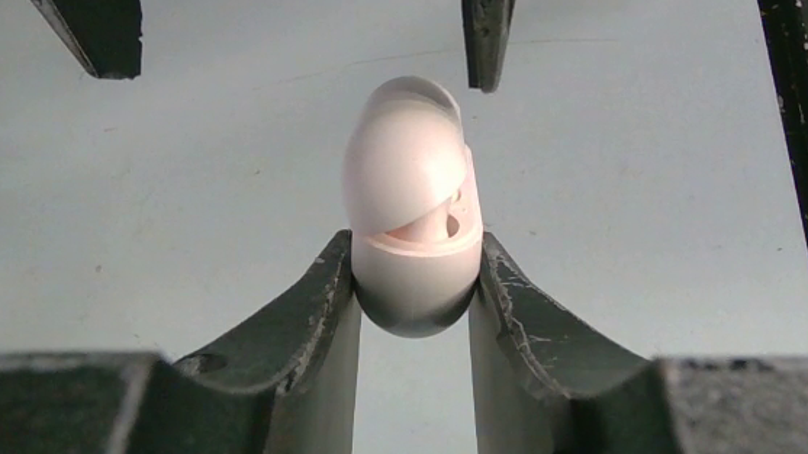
Query: width check, the white earbud vs 4 cm: is it wider
(yes/no)
Result: no
Query: Actual length of the white earbud, please. Report lengths in centimetres. Answer in a sentence.
Result: It's about 5.3 cm long.
